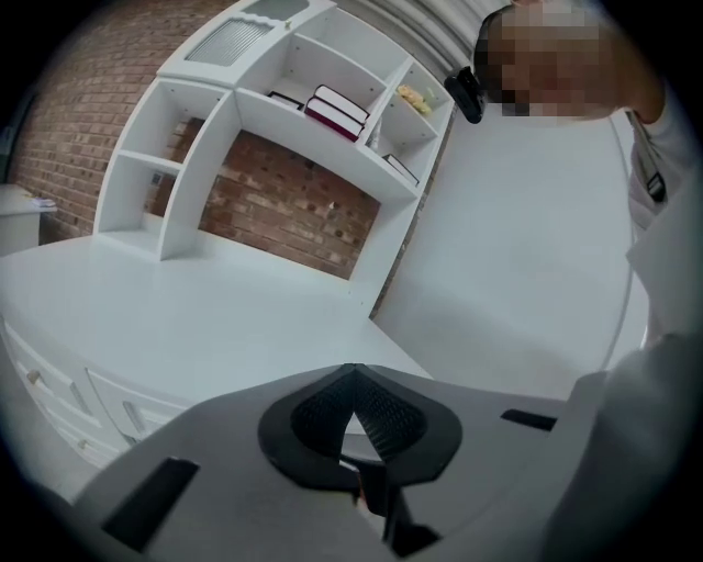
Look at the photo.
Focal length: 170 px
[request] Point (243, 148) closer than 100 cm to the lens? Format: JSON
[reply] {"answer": true}
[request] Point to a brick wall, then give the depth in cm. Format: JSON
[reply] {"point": [287, 203], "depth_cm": 66.2}
